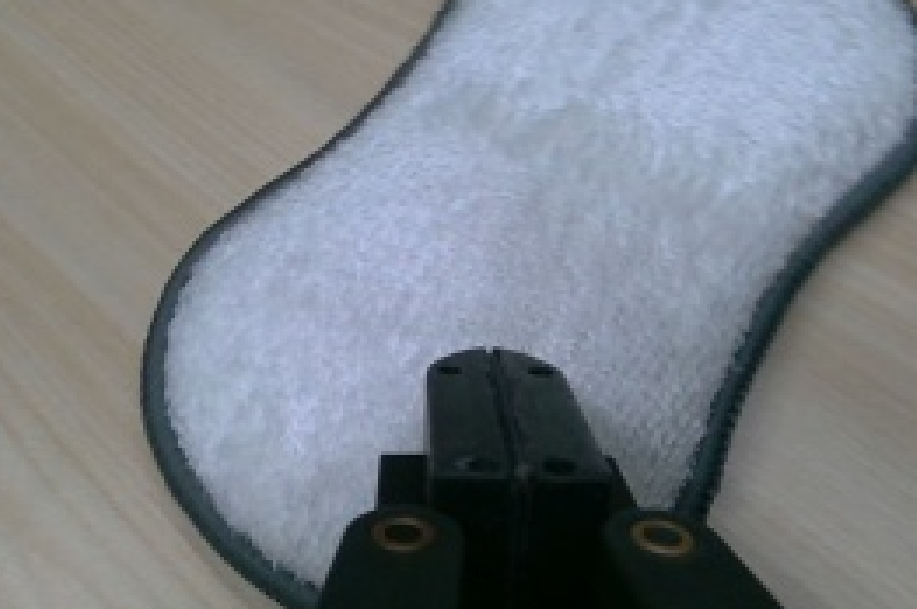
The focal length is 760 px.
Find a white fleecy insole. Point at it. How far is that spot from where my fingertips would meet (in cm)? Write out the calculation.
Where the fingertips would meet: pixel (471, 397), depth ≈ 11.2 cm
White fleecy insole: pixel (652, 113), depth ≈ 15.1 cm
Forward = object depth - fingertip depth = 15.1 - 11.2 = 3.9 cm
Right of the fingertips ≈ 3.9 cm
Down from the fingertips ≈ -5.4 cm
Straight-line distance = sqrt(forward^2 + right^2 + down^2) = sqrt(3.9^2 + 3.9^2 + (-5.4)^2) = 7.7 cm
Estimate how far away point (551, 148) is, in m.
0.150
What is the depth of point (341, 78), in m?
0.171
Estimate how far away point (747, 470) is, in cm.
12.6
